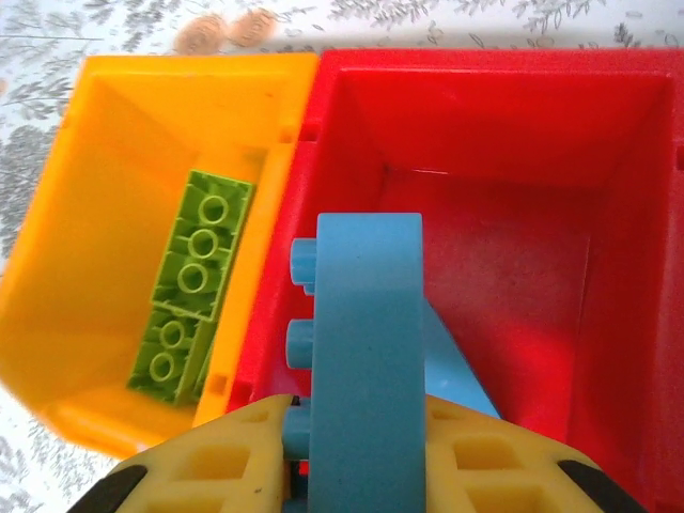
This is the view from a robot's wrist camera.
Q1. When you look at this picture and think about how far things are from the camera, which would you say is nearer, the light blue studded brick at (369,353) or the red bin at (481,139)?
A1. light blue studded brick

Q2. When you look at this picture and think about how far things are from the camera, which would you say is nearer, the yellow-orange bin at (129,160) or the spot at pixel (239,467)?
A2. spot at pixel (239,467)

Q3. When you look at this picture and think about how far things are from the camera, which would you say is nearer, the spot at pixel (301,188) or the spot at pixel (199,48)?
A3. spot at pixel (301,188)

